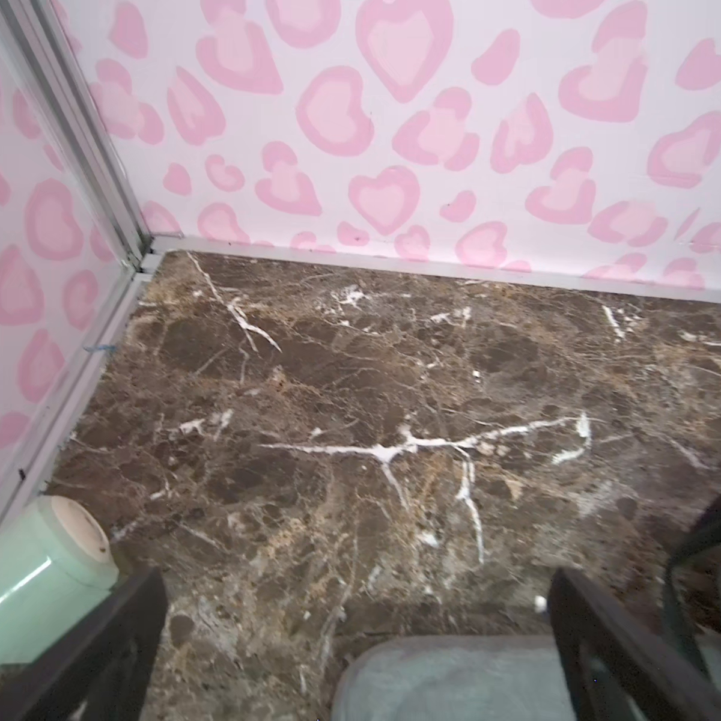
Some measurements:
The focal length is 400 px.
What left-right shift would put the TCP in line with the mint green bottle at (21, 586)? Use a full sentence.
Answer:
The arm's lateral step to align the jaws with the mint green bottle at (21, 586) is 16.4 cm left.
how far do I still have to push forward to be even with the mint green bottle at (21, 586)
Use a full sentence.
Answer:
Along where the gripper points, the separation between its tips and the mint green bottle at (21, 586) is 6.6 cm.
